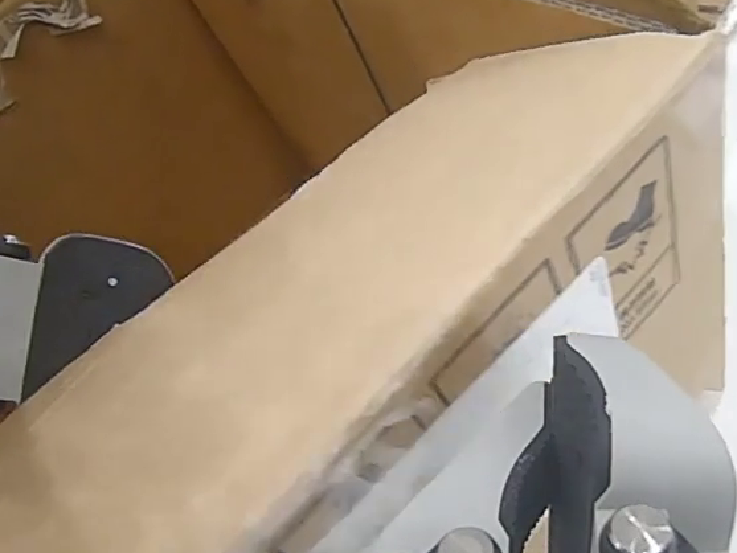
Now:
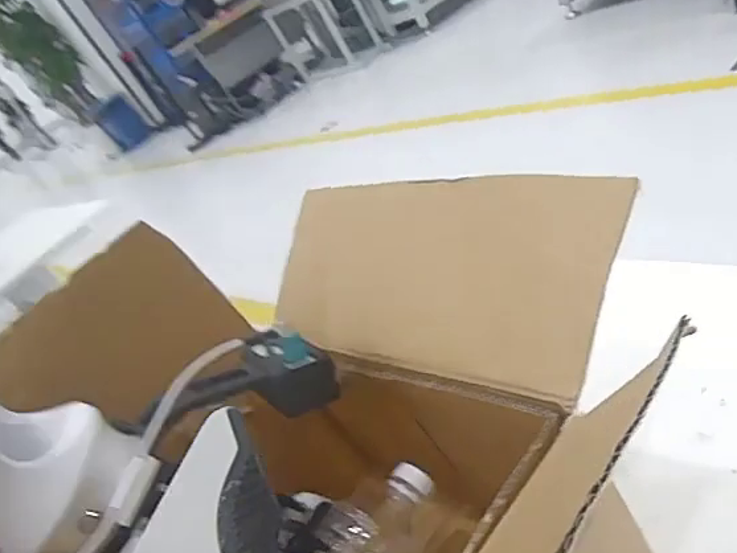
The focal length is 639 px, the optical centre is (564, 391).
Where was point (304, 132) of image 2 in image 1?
out of view
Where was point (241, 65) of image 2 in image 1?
out of view
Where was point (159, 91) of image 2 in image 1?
out of view
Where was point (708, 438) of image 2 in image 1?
out of view
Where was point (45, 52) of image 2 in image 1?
out of view
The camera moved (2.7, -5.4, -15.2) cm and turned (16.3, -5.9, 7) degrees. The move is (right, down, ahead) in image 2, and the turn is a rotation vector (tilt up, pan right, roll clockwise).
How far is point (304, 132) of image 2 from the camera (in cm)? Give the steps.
Same point in image 1: out of view, so can't triangulate
Estimated depth: about 387.4 cm
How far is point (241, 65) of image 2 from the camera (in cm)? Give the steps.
Same point in image 1: out of view, so can't triangulate
Estimated depth: about 464.6 cm
